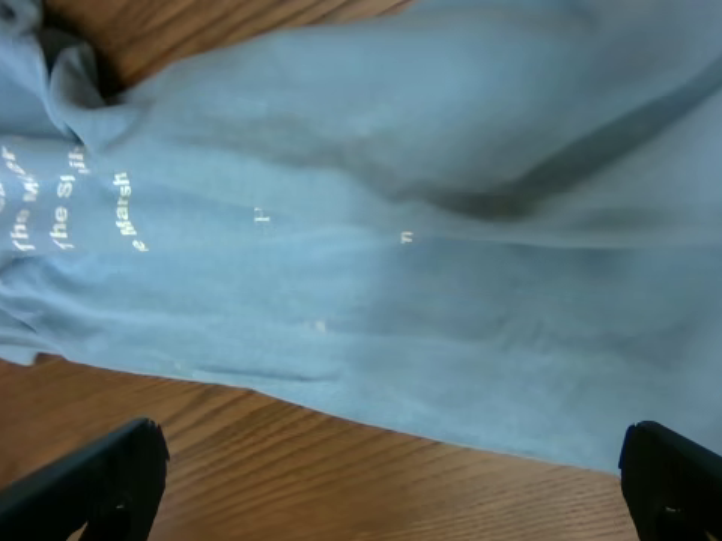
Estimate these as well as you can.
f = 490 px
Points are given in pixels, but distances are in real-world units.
distance between the point at [433, 164] and the point at [537, 325] = 3 inches.
less depth (the point at [433, 164] vs the point at [254, 359]) = The point at [433, 164].
sensor-to-point at [57, 80] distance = 7 inches.
Distance (the point at [467, 86], the point at [83, 125]) = 5 inches.
the point at [467, 86] z-depth = 7 inches.
